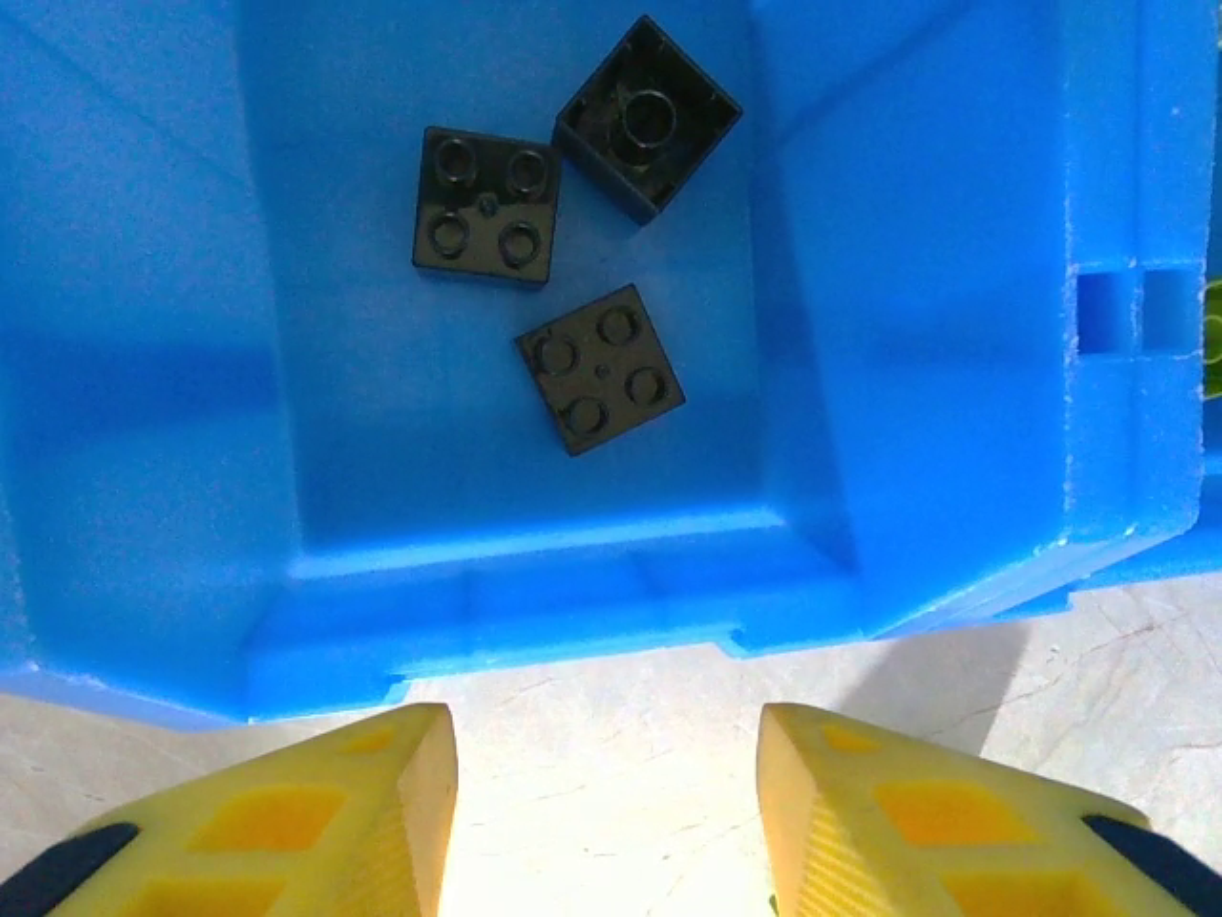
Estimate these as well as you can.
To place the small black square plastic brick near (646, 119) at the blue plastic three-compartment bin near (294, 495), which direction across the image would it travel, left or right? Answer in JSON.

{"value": "left"}

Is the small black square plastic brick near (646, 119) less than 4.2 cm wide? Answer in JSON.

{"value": true}

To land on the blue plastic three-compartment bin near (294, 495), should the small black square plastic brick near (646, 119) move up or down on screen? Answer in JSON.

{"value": "down"}

